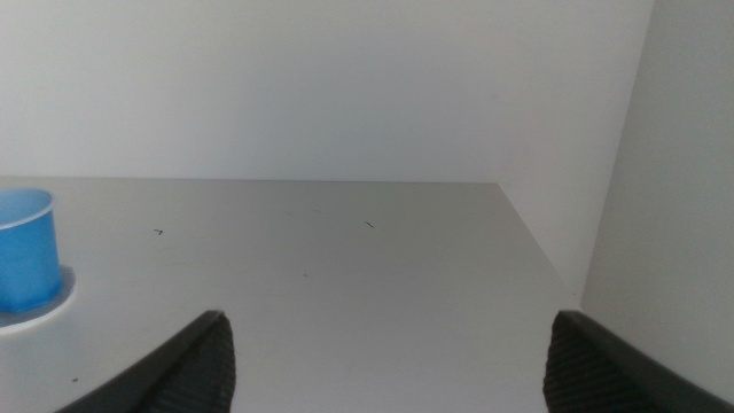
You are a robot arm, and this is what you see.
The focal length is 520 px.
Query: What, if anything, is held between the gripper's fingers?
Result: Nothing is held between the gripper's fingers.
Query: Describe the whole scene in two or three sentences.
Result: A mostly empty grey surface stretches back to a plain pale wall, with another plain upright surface on the right. At the left edge, a blue cup sits on a round, pale-rimmed base, partly cut off by the frame. Two dark gripper fingers poke in from the bottom, and a few small dark specks are scattered on the surface.
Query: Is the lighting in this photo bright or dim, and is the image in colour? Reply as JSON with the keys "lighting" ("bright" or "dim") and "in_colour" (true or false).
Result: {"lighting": "dim", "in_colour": true}
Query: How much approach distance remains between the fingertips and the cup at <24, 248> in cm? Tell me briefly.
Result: About 24.5 cm, forward only.
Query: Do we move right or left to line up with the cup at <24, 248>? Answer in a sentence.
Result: I'd say left.
